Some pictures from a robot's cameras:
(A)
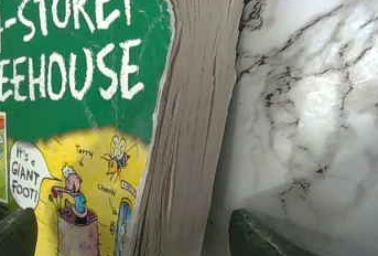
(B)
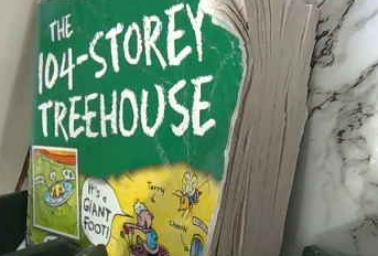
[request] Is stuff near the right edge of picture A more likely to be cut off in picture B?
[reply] Yes.
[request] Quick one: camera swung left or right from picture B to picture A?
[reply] Right.
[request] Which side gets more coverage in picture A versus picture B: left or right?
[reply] Right.
